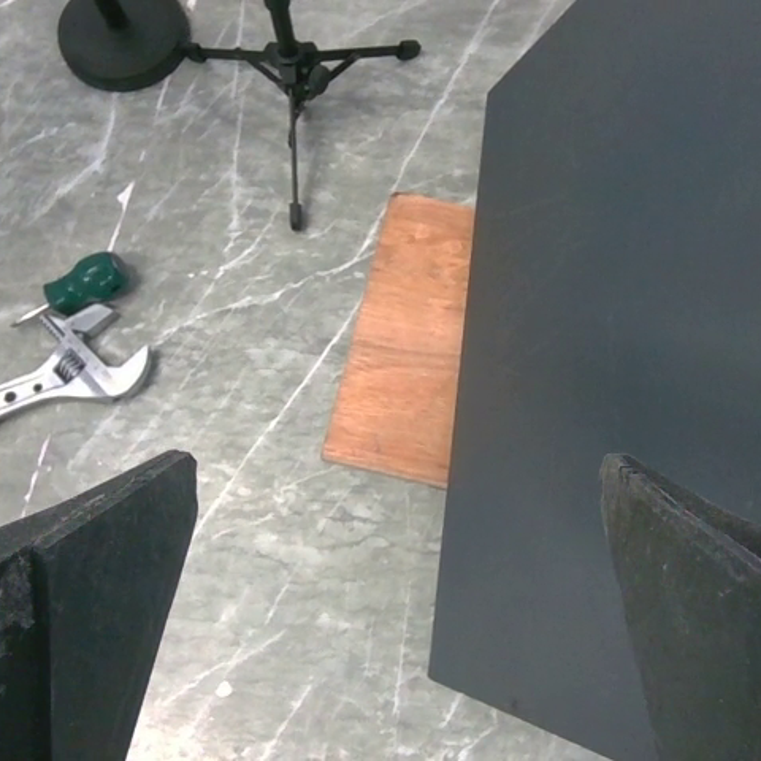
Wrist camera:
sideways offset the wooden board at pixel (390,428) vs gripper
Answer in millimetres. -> left: 16 mm
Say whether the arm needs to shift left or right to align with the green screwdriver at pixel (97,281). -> left
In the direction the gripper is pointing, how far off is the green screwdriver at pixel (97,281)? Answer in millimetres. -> approx. 300 mm
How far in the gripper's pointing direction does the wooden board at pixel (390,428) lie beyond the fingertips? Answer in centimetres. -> approx. 21.3 cm
